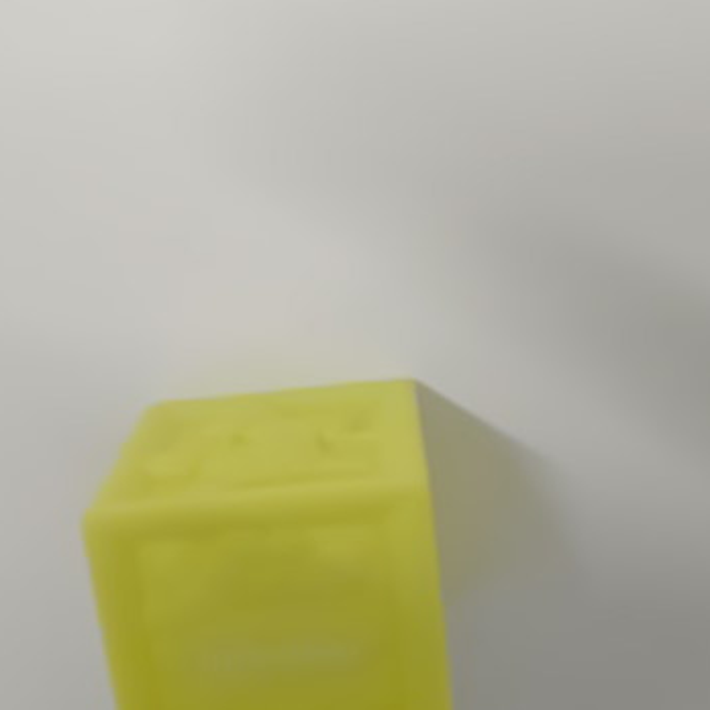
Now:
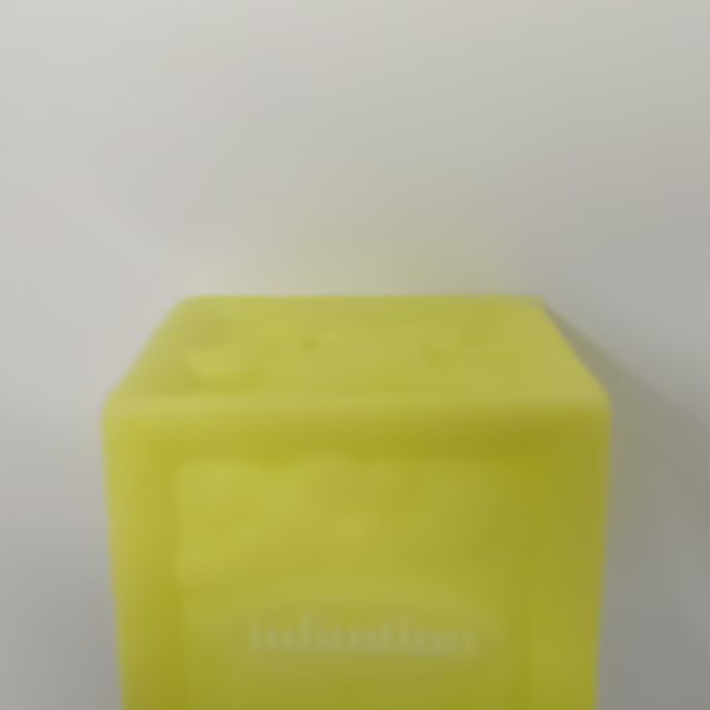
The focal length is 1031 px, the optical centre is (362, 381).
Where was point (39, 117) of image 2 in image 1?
[30, 282]
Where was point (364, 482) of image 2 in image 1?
[268, 550]
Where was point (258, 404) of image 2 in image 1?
[190, 502]
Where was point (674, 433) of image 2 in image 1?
[535, 476]
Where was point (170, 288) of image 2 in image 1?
[139, 398]
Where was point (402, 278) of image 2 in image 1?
[314, 376]
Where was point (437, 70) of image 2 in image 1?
[323, 224]
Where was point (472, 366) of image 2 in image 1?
[347, 457]
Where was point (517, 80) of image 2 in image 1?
[383, 226]
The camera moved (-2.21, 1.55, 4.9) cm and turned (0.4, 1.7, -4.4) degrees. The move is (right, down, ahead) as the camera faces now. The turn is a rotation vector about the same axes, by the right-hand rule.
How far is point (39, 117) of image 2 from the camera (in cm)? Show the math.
In image 1: (30, 282)
Lens distortion: small
With the camera's turn undone = (30, 282) rotated by (-0.4, -1.7, 4.4) degrees = (5, 262)
Parallax in y = 262 - 117 = 145 px
Pixels from centre = 262 - 381 = -119 px
Depth = (focal length · move down - pixels from centre · move ahead) / parallax = (1031 · 1.55 - (-119) · 4.9) / 145 = (1598.05 - (-583.1)) / 145 = 2181.15 / 145 = 15.0 cm
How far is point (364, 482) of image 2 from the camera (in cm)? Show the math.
In image 1: (268, 550)
Lens distortion: small
With the camera's turn undone = (268, 550) rotated by (-0.4, -1.7, 4.4) degrees = (224, 549)
Parallax in x = 224 - 364 = -140 px
Pixels from centre = 224 - 362 = -138 px
Depth = (focal length · move right - pixels from centre · move ahead) / parallax = (1031 · (-2.21) - (-138) · 4.9) / (-140) = (-2278.51 - (-676.2)) / (-140) = -1602.31 / (-140) = 11.4 cm
